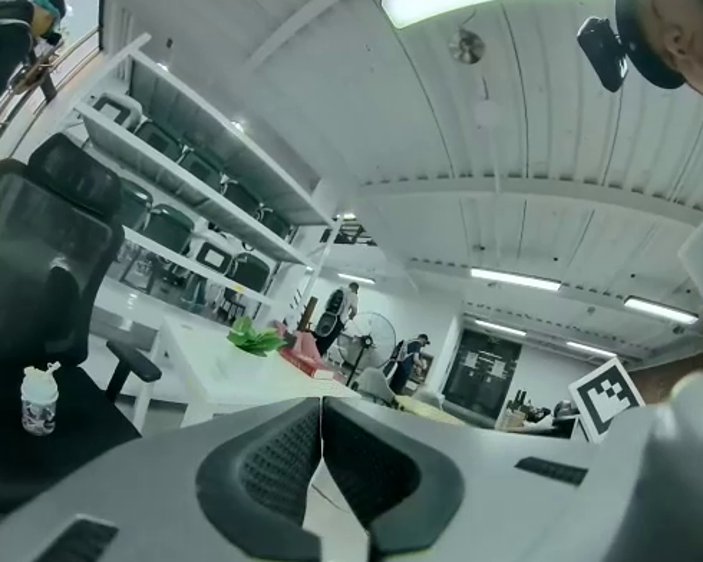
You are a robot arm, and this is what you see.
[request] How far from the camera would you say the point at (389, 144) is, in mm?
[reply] 2144 millimeters
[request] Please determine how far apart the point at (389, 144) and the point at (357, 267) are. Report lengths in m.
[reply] 4.010 meters
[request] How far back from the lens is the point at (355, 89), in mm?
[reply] 1641 millimeters
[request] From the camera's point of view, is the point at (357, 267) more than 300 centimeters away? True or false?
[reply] true
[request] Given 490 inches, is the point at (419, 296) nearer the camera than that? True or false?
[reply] true
